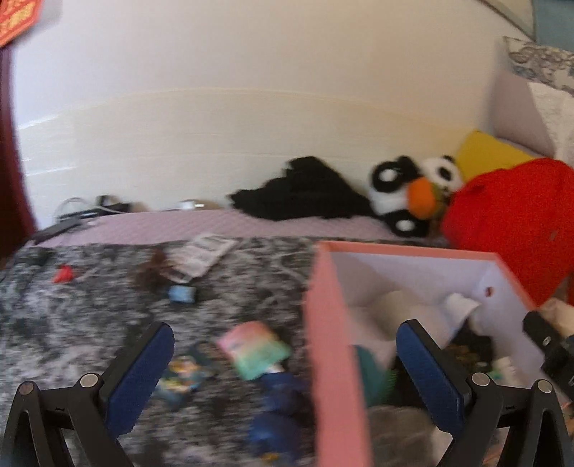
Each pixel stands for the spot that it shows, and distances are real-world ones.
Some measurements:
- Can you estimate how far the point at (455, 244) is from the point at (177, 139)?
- 73.0 cm
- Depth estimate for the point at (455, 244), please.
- 43.8 cm
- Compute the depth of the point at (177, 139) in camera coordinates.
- 57.6 cm
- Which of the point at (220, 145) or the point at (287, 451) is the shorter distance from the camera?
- The point at (287, 451)
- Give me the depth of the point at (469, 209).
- 43.5 cm
